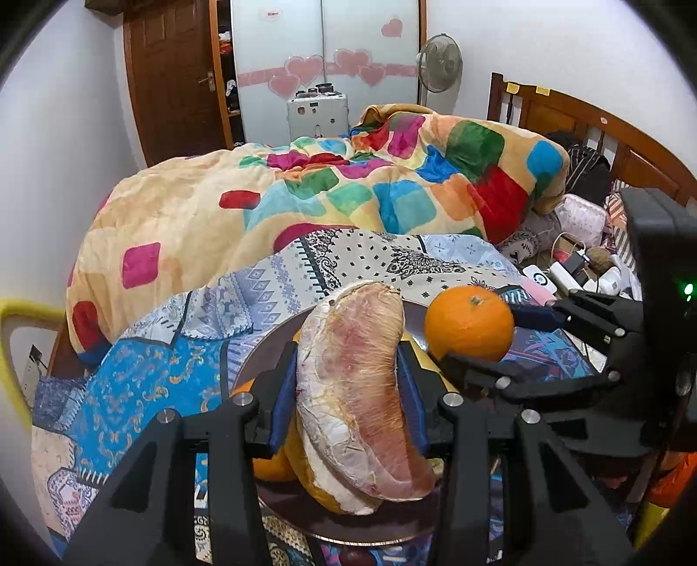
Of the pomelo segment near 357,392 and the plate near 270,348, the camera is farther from the plate.
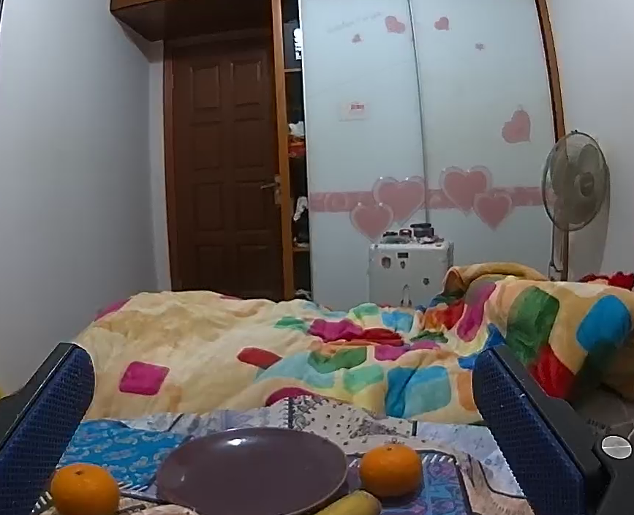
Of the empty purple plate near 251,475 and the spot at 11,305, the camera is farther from the spot at 11,305.
